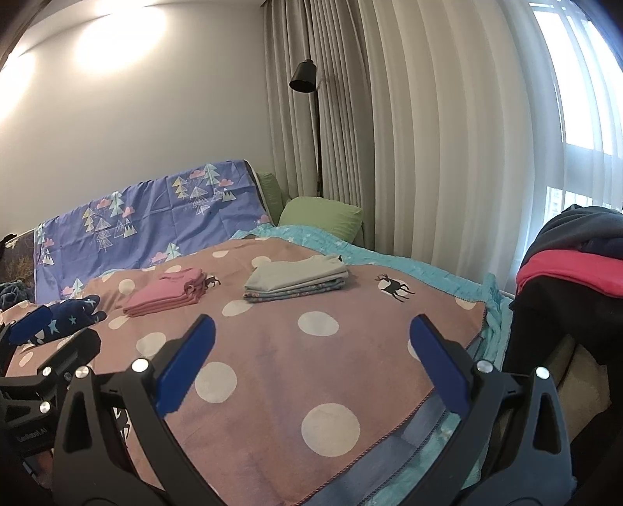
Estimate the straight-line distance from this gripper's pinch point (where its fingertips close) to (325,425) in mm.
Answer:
188

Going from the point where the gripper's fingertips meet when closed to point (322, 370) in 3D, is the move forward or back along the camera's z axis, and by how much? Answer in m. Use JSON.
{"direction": "forward", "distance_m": 0.162}

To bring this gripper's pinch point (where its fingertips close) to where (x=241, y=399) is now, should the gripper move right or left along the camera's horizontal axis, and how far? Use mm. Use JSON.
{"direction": "left", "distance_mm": 93}

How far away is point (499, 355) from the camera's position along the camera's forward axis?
0.245 metres

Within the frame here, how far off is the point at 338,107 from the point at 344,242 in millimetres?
662

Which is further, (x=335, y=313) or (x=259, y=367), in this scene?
(x=335, y=313)

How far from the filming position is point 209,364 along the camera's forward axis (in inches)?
12.20

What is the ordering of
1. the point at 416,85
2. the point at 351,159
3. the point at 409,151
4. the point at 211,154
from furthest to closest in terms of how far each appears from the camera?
the point at 211,154 → the point at 351,159 → the point at 409,151 → the point at 416,85

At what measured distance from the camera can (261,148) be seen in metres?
1.555

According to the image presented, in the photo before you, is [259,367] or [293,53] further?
[293,53]

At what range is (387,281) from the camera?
0.486 metres

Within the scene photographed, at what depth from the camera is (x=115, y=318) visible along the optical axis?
0.429 metres

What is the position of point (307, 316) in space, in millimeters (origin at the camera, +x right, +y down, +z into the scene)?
(-9, 120, 401)

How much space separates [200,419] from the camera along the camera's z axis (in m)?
0.220

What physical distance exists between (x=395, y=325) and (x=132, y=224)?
4.081ft

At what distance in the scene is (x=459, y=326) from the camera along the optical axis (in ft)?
1.088

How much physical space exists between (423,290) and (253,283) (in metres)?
0.366

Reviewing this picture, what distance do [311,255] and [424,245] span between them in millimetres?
468

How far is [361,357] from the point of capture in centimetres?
30.6

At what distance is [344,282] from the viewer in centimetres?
48.8

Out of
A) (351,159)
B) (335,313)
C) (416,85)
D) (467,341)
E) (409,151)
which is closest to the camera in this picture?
(467,341)

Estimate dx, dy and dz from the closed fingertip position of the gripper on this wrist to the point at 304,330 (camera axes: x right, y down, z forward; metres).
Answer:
(-0.014, 0.099, 0.241)

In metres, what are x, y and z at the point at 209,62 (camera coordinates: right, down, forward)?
(-0.708, -1.275, 1.168)

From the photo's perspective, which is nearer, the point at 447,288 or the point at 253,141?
the point at 447,288

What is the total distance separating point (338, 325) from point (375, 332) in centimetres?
6.2

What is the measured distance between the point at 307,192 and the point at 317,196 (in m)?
0.077

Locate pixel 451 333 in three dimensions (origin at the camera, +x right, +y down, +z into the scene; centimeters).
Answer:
(22.6, 14.1, 32.3)
